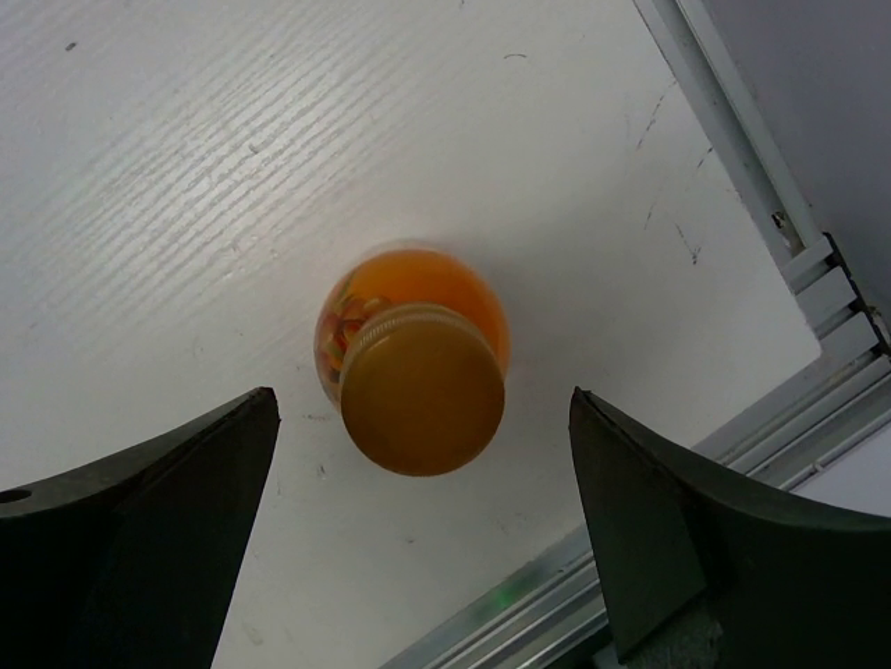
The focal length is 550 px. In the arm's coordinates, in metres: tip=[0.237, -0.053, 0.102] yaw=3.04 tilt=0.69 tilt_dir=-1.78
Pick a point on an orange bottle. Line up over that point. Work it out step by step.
Orange bottle: at (415, 365)
Where the gripper would land: (422, 403)
Error right in the image ~ -0.002 m
Error up in the image ~ 0.013 m
Image right, in the arm's axes = (cos(yaw), sin(yaw)) = (cos(3.04), sin(3.04)) = (-0.995, 0.101)
Image up, in the arm's axes = (-sin(yaw), cos(yaw)) = (-0.101, -0.995)
Move = error right * image right + error up * image up = -0.002 * (-0.995, 0.101) + 0.013 * (-0.101, -0.995) = (0.001, -0.013) m
Target = tip + move = (0.237, -0.053) + (0.001, -0.013) = (0.238, -0.066) m
Distance to move = sqrt(0.001**2 + (-0.013)**2) = 0.013 m
Lined up to begin with (within 0.02 m)? 0.013 < 0.02, so yes
